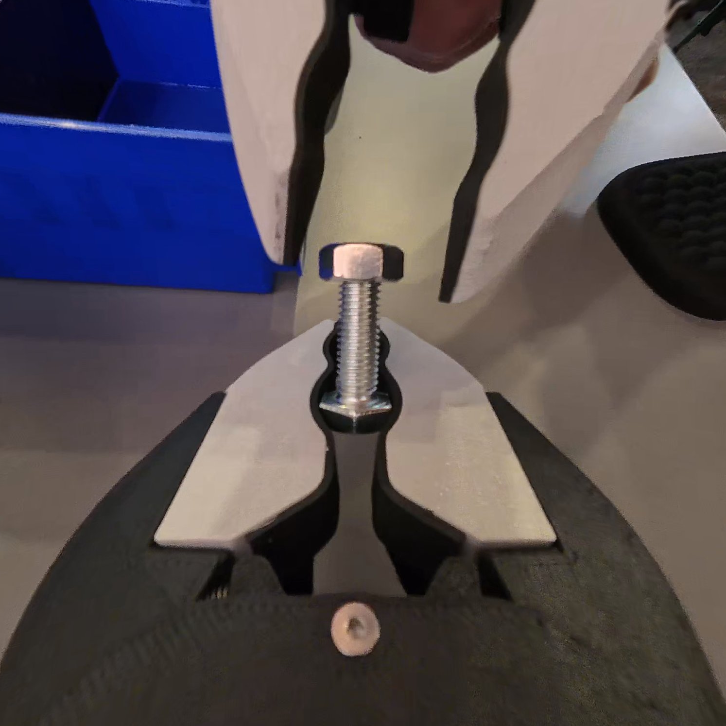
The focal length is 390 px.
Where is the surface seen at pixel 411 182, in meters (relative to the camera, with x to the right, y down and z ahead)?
(0.034, -0.126, 0.272)

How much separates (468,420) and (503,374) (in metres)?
0.14

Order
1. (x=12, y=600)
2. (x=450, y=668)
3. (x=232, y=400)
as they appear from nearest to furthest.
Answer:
(x=450, y=668) < (x=232, y=400) < (x=12, y=600)

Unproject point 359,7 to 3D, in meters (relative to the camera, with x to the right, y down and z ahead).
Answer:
(-0.001, -0.090, 0.097)

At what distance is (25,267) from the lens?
0.641 feet

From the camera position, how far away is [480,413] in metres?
0.09

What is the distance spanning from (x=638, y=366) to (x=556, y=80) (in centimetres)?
20.5

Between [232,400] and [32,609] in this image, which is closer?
[32,609]

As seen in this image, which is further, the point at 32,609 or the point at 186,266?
the point at 186,266

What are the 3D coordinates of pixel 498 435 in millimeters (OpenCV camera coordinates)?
(28, 15, 83)

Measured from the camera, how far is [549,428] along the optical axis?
20.1 centimetres

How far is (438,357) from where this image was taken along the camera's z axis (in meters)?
0.11

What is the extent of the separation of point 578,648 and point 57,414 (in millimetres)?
213

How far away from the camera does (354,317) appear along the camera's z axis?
0.09 meters

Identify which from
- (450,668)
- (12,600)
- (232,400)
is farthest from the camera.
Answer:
(12,600)

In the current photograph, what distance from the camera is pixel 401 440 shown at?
0.266 feet

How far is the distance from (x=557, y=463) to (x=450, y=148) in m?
0.28

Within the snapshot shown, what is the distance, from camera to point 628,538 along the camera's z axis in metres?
0.06

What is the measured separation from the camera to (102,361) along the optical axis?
19.3 centimetres

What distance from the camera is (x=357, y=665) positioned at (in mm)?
47

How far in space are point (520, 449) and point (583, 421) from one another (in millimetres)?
150

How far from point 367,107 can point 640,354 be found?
262 millimetres

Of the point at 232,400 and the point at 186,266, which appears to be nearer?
the point at 232,400
